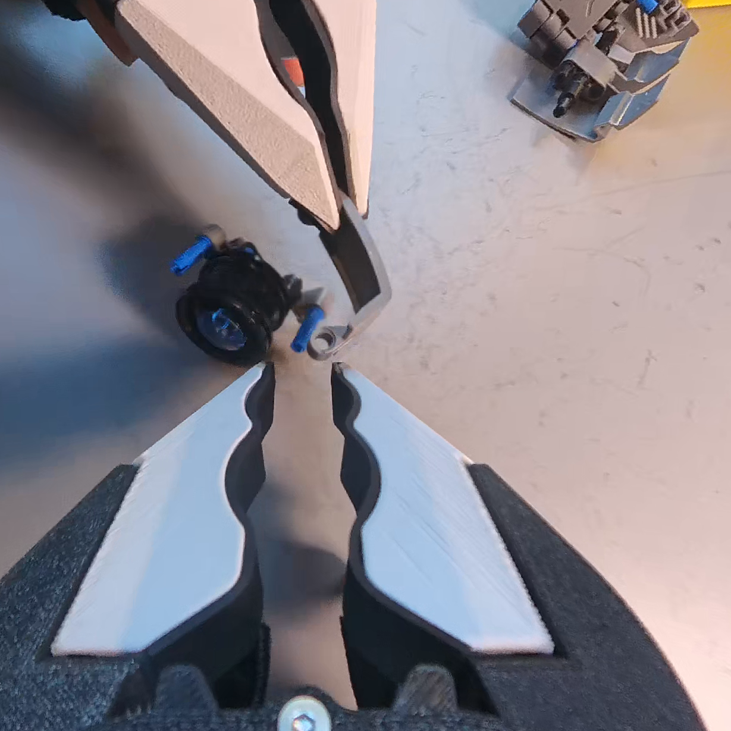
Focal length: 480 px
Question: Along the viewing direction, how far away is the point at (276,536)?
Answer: 144 mm.

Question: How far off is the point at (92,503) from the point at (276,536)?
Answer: 75 mm.

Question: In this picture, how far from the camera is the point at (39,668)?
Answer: 52 mm.

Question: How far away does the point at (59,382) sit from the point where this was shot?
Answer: 143 mm.

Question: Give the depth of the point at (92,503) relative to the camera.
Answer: 77 mm.

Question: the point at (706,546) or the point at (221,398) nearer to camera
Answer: The point at (221,398).

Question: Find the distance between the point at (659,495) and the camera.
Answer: 184 mm.

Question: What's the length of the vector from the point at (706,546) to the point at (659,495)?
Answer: 23 mm.

